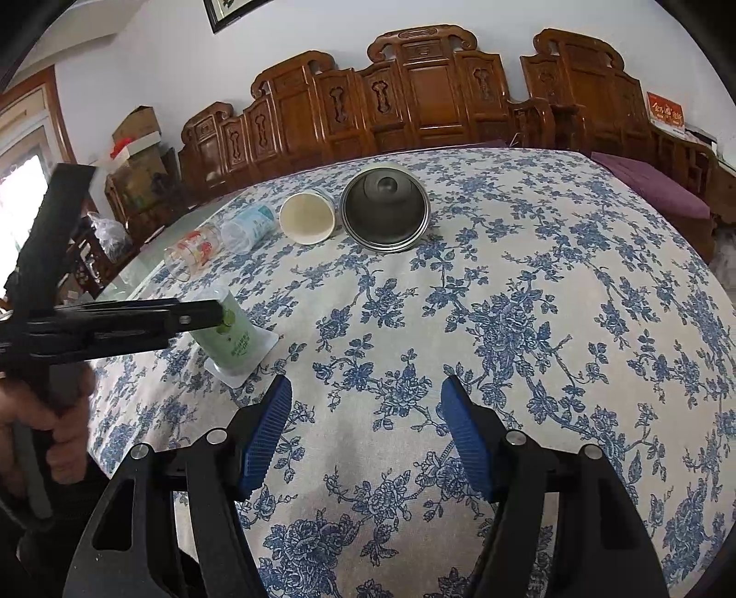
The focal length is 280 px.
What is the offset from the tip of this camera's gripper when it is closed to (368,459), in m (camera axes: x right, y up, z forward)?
(0.000, -0.047, 0.015)

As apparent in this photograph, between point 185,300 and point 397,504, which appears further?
point 185,300

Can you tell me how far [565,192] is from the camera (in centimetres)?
32.9

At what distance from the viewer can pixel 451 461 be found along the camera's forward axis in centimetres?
13.1

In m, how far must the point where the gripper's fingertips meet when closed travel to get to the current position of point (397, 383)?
0.053

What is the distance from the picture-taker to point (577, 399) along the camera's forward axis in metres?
0.131

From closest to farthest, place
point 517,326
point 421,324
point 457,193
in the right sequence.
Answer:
point 517,326 < point 421,324 < point 457,193

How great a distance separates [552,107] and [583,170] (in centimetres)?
41.7

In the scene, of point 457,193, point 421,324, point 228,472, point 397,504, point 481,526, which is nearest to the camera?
point 228,472

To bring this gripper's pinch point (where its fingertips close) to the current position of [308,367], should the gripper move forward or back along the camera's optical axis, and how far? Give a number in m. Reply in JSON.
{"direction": "forward", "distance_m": 0.076}

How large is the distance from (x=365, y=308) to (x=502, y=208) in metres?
0.234

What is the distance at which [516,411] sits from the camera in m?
0.141

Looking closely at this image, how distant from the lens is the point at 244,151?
1402 mm

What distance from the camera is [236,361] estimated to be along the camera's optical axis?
0.706ft

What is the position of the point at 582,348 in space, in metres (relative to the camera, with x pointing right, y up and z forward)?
(0.150, -0.027, 0.154)

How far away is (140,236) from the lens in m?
1.384

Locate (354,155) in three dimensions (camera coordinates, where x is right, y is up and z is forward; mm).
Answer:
(-61, 762, 1252)

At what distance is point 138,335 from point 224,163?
1.856 metres

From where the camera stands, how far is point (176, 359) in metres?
0.251

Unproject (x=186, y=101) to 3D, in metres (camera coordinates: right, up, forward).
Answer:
(-1.271, 1.465, 1.272)

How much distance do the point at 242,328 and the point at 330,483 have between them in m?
0.138

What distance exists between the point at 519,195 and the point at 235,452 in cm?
42.9

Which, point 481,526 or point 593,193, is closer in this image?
point 481,526

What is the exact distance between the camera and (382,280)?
0.261 m

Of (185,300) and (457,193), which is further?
(457,193)

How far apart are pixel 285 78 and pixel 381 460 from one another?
66.66 inches

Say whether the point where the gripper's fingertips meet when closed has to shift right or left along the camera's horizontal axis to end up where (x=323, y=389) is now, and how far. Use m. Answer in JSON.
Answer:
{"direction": "left", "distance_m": 0.031}
